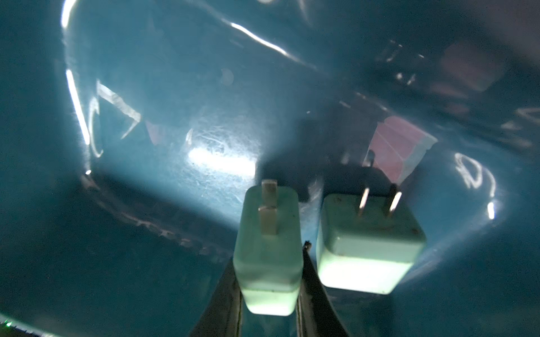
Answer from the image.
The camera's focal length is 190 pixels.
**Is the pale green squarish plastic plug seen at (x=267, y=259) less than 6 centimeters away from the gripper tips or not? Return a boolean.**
True

